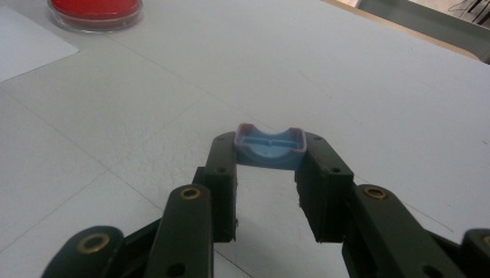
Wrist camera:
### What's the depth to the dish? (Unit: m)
0.222 m or so.

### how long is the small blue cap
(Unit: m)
0.023 m, roughly.

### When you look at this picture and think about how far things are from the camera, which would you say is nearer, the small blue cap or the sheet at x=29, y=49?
The small blue cap.

